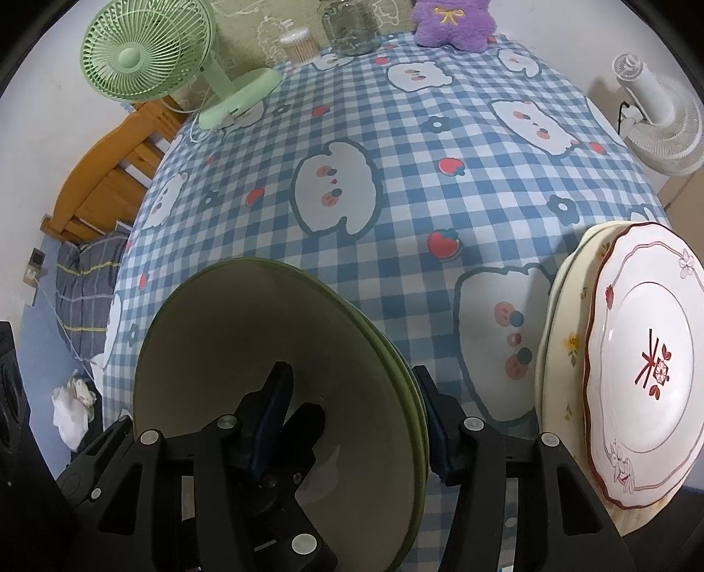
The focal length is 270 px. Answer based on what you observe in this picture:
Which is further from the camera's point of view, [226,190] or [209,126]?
[209,126]

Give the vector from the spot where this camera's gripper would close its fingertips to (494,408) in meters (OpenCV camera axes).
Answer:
(0.086, 0.027, 0.008)

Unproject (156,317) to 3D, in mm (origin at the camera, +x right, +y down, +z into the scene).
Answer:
(-87, 7, 99)

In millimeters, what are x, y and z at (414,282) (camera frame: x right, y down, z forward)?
(42, -13, 175)

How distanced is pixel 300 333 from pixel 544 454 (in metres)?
0.093

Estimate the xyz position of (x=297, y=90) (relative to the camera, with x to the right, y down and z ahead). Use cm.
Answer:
(-7.7, -31.1, 30.4)

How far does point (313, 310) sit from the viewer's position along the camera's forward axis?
8.5cm

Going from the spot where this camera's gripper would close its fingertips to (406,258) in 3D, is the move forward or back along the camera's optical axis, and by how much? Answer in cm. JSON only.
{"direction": "forward", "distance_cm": 5.3}

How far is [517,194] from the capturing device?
0.564 feet

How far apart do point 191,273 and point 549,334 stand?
292 millimetres

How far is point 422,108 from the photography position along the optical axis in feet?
0.741

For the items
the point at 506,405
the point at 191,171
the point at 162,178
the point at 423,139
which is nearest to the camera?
the point at 506,405

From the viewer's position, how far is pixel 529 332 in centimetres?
14.4

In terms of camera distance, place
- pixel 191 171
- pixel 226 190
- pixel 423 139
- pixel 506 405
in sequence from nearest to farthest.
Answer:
pixel 506 405
pixel 423 139
pixel 226 190
pixel 191 171

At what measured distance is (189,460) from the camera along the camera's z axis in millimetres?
62

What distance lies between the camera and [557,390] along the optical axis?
0.096 metres

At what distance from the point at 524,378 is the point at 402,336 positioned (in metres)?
0.084

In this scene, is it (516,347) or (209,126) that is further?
(209,126)

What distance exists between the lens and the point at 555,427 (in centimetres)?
9.1

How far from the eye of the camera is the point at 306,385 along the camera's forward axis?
0.114 metres

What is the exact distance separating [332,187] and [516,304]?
0.564ft

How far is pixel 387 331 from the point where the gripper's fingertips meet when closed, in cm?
5.0

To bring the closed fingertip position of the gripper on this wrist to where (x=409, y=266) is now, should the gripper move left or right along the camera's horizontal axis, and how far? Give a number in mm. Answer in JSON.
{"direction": "right", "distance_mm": 39}

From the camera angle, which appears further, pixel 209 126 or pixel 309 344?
pixel 209 126

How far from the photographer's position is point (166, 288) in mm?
245

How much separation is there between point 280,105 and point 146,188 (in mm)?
630

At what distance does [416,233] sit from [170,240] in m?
0.275
